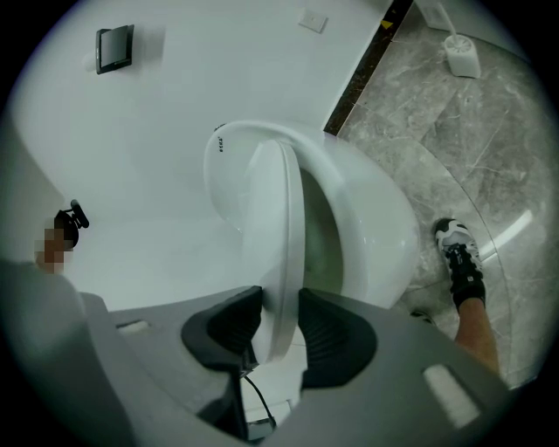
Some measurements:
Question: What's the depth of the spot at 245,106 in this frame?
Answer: Approx. 46.4 centimetres.

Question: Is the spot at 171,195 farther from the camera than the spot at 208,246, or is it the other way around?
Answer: The spot at 208,246.

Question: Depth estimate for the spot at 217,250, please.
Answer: Approx. 93.8 centimetres.

